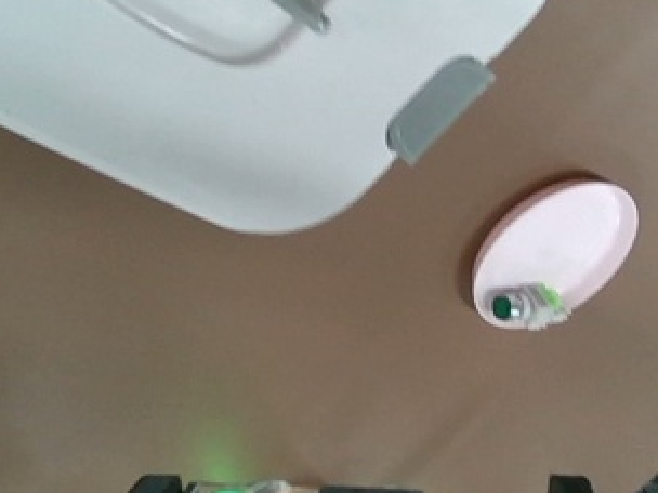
Prompt: Which sits closer to the camera, the point at 213,27 or the point at 624,377, in this frame?
Response: The point at 213,27.

Prompt: At what distance from the camera does the point at 336,126 appear, in mm?
Response: 416 mm.

Prompt: Camera distance of the point at 550,487, in mm?
Response: 149 mm.

Prompt: what depth is the point at 40,171 at
In mm, please.
Response: 552 mm.

Prompt: The point at 172,89 is it farther from camera than the point at 249,491?
Response: Yes.

Prompt: How much is the distance from the point at 172,89 to the point at 40,171, in mm?
Response: 214 mm.

Prompt: How far is it from the point at 213,27 over to the point at 550,487, in mm?
Response: 265 mm.

